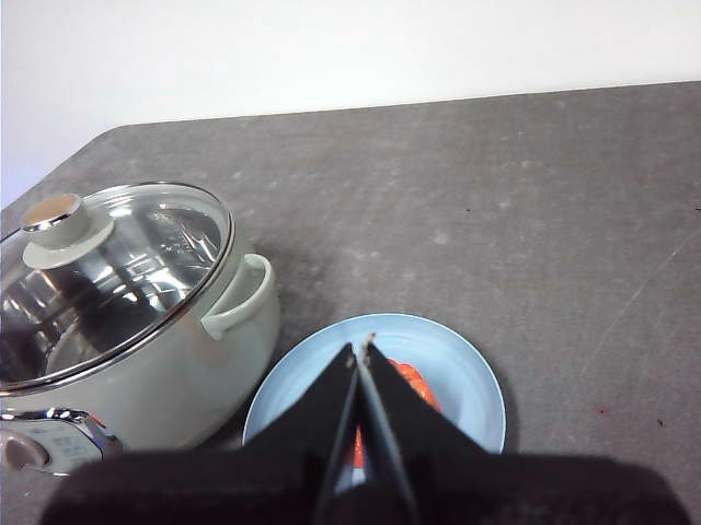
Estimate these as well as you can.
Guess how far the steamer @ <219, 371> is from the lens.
Approximately 37.2 centimeters.
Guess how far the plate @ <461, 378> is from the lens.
Approximately 39.9 centimeters.
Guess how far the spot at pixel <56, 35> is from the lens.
Approximately 89.7 centimeters.
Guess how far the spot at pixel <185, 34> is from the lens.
Approximately 82.8 centimeters.
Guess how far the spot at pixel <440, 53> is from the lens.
Approximately 72.9 centimeters.
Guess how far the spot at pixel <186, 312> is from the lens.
Approximately 34.0 centimeters.
